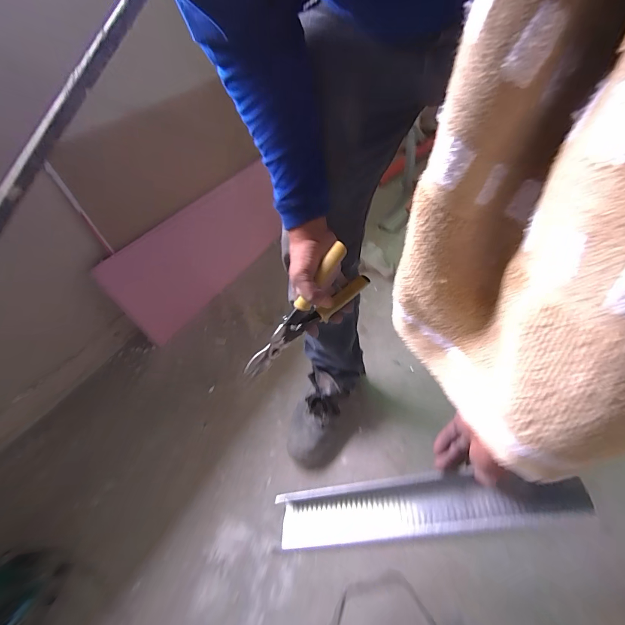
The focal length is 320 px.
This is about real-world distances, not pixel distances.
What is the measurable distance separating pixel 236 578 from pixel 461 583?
407mm

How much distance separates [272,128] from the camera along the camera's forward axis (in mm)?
377

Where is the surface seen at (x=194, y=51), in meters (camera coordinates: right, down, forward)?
(-0.362, -0.798, 0.952)

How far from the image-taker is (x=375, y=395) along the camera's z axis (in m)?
0.838

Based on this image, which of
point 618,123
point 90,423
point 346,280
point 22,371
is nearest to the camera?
point 618,123

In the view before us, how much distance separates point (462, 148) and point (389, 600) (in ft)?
2.383

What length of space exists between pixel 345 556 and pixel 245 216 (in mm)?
1054

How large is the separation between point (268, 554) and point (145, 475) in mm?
318

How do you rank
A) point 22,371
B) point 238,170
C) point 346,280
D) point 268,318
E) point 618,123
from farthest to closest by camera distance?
point 238,170
point 268,318
point 22,371
point 346,280
point 618,123

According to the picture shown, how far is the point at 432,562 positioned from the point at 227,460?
456 millimetres

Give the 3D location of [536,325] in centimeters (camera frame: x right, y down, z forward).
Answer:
(7.1, 0.4, 10.2)

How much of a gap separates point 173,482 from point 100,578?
0.179m

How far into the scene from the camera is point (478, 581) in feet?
1.899

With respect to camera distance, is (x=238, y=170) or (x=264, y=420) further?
(x=238, y=170)

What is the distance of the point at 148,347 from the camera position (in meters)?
0.980

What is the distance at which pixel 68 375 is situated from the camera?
858 millimetres

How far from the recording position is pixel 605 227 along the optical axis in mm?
77

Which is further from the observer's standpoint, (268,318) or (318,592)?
(268,318)

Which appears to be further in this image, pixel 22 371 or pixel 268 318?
pixel 268 318

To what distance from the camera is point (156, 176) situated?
93.1 centimetres

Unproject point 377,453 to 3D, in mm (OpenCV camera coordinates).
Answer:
(148, 318, 731)

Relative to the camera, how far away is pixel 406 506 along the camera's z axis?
45.3cm

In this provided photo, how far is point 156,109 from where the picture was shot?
2.955 feet
